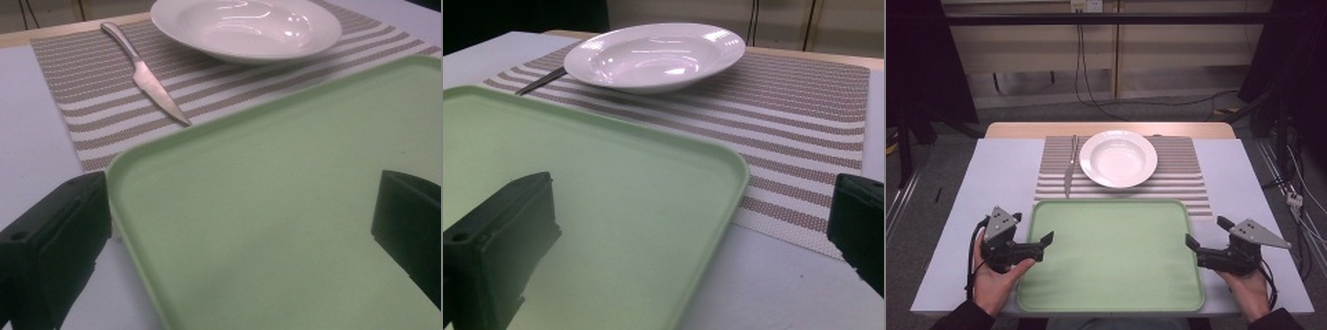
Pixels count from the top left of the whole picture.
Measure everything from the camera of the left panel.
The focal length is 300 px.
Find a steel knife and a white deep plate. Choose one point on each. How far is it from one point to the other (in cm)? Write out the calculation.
Steel knife: pixel (148, 79), depth ≈ 28.8 cm
White deep plate: pixel (244, 27), depth ≈ 37.7 cm
Offset in the image plane ≈ 13.8 cm
Depth offset = 37.7 - 28.8 = 8.9 cm
Straight-line distance = √(offset in the image plane² + depth offset²) = √(13.8² + 8.9²) = 16.4 cm
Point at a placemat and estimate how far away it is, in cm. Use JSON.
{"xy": [251, 82], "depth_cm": 29.4}
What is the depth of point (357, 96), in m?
0.282
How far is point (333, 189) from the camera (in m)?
0.203
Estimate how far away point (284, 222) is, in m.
0.182
